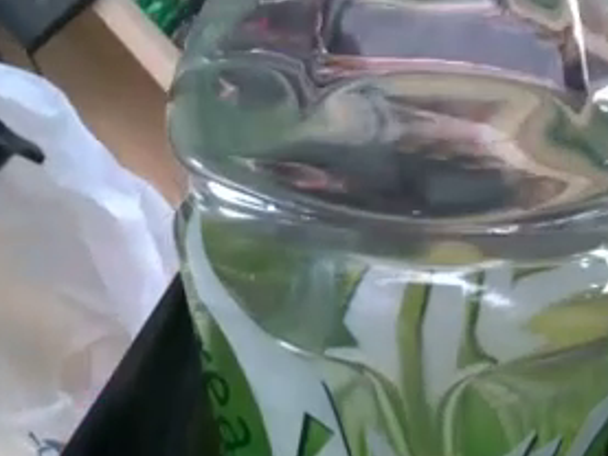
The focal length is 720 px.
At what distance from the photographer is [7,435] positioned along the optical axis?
14.41 inches

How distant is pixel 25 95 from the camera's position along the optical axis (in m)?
0.337

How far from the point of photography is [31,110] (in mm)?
339

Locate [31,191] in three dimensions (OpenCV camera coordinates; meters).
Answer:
(-0.139, -0.017, 0.382)

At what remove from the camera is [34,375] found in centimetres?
41.0

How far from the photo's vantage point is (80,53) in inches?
28.81

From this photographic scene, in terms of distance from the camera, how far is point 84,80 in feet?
2.379

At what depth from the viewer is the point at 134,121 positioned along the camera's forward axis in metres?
0.694

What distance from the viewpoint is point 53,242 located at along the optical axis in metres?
0.401

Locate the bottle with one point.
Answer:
(424, 334)
